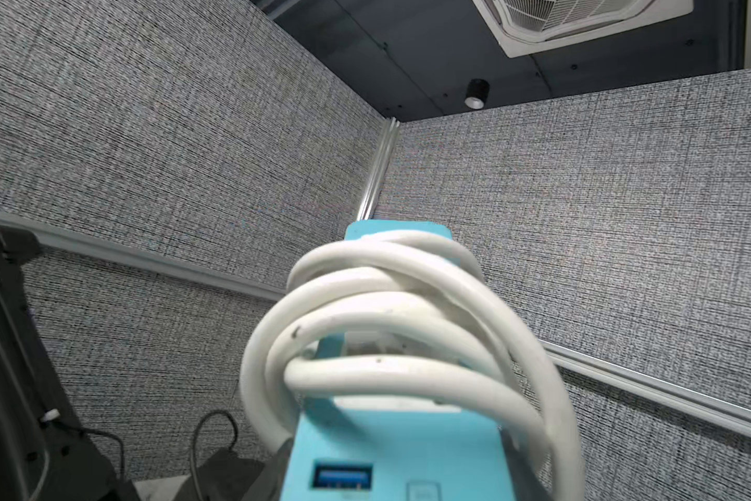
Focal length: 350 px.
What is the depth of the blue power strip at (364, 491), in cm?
7.1
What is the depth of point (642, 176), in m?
0.59
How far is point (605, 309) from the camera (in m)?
0.58
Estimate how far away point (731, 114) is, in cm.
52.8
